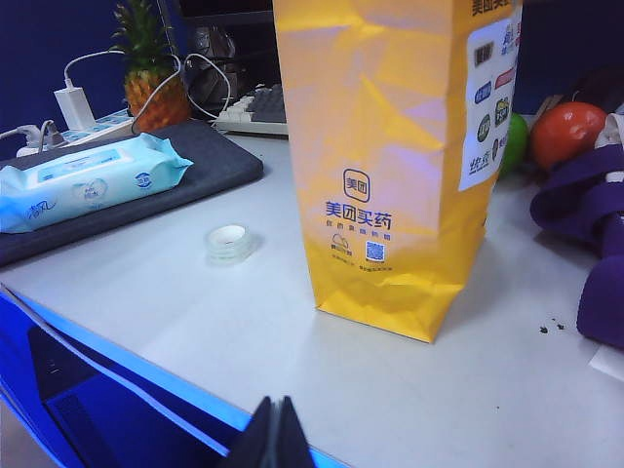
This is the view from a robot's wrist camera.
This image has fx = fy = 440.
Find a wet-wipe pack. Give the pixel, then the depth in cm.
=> column 88, row 180, 49.0 cm
